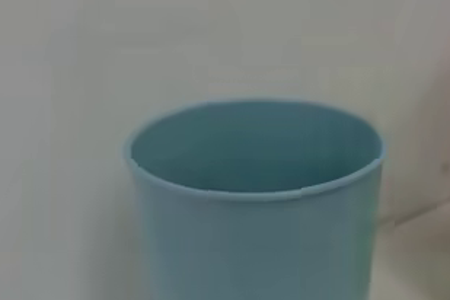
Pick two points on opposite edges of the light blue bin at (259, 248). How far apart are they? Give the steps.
True span: about 13.7 cm
Edge pixels: (155, 289), (367, 289)
Apparent span = 367 - 155 = 212 px
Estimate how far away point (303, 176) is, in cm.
43.9
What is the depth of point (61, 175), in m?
0.45
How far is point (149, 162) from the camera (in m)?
0.39
